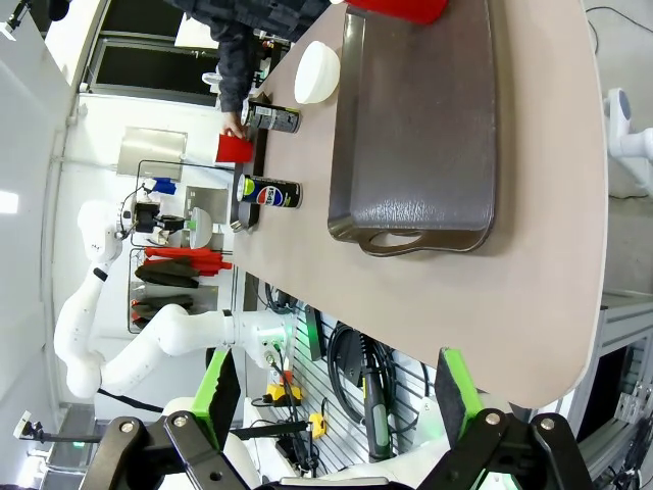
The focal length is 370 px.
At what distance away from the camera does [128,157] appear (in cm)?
397.0

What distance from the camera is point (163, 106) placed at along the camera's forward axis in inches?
162.06

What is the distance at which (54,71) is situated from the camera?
287.3 centimetres

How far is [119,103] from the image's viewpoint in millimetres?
3868

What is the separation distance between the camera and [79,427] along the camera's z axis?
338.7 cm

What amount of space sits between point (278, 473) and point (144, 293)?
12.981 feet

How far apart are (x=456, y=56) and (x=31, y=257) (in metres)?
4.245

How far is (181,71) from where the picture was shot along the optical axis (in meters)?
4.155

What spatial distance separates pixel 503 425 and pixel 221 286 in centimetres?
488.8

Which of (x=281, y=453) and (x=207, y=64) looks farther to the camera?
(x=207, y=64)

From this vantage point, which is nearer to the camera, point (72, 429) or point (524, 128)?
point (524, 128)

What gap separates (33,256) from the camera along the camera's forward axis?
119.94 inches

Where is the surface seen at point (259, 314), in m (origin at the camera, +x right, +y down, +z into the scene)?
(-0.221, 0.190, 1.113)

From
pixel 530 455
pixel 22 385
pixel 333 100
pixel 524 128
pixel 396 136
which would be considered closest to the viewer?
pixel 530 455

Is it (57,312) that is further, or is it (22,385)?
(57,312)

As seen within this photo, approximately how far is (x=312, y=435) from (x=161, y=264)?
4050mm

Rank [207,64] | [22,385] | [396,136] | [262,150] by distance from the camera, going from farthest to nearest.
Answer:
[207,64]
[22,385]
[262,150]
[396,136]

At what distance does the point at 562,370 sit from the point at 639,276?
0.886 meters

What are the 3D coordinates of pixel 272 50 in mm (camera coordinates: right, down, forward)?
(-552, -1907, 3108)

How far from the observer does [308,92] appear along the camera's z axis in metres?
0.563

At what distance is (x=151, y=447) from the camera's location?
0.086 m

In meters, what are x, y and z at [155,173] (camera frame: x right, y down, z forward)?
(-2.166, -0.985, 4.143)

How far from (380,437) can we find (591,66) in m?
0.604
